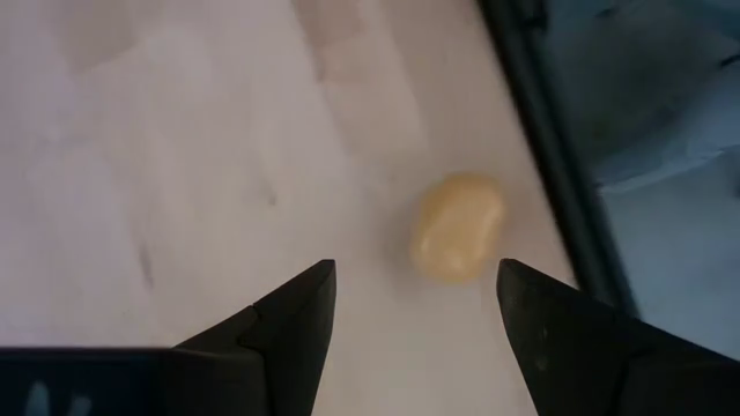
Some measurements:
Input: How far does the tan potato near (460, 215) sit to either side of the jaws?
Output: 1.0 inches to the right
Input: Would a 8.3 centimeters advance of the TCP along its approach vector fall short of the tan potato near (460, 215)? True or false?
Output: false
